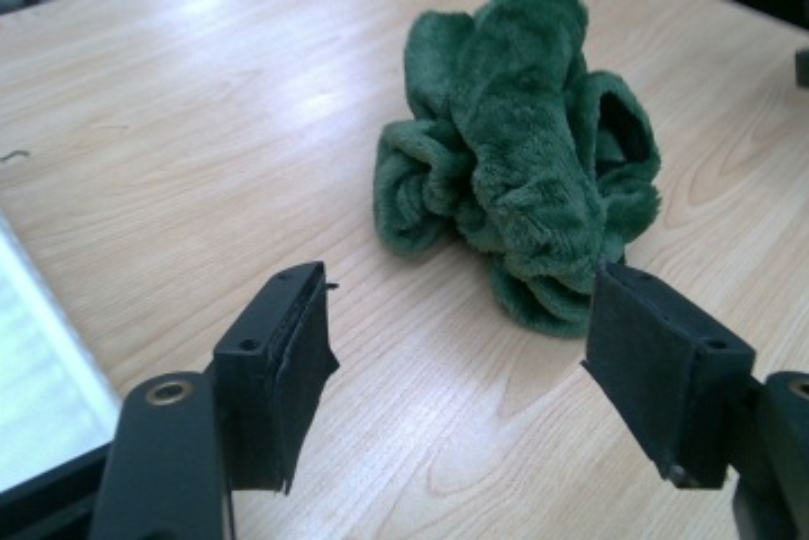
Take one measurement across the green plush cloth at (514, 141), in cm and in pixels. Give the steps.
Physical size: about 12.5 cm
Edges: (405, 79), (651, 220)
Size in pixels = sqrt((651 - 405)^2 + (220 - 79)^2) = 284 px
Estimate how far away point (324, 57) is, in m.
0.36
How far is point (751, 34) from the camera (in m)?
0.40
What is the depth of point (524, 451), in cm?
19.9
